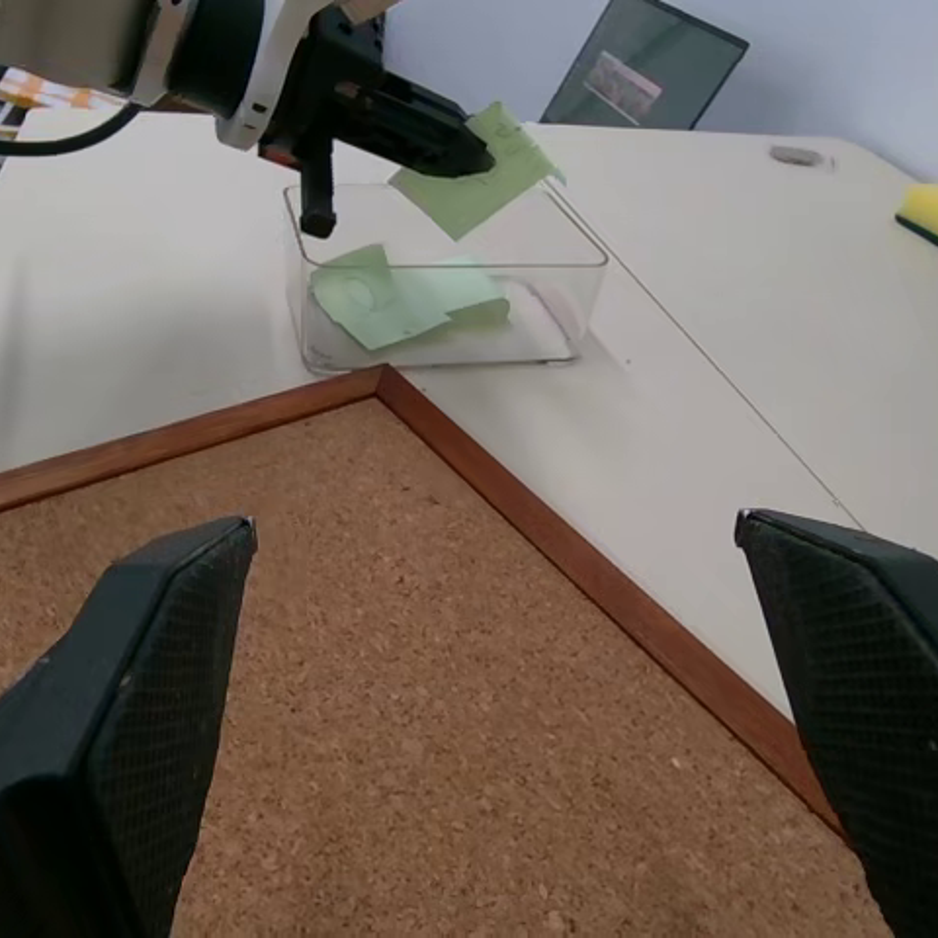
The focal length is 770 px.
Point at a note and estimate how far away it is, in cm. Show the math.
Pixel: (464, 204)
Endpoints: (427, 215), (532, 139)
Size in the image = √((532 - 427)² + (215 - 139)²) = 130 px
True size ≈ 6.1 cm
Depth = focal length · true size / size in the image = 770 · 6.1 / 130 = 36.1 cm
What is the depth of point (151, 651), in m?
0.07
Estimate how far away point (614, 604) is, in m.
0.26
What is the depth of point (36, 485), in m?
0.28
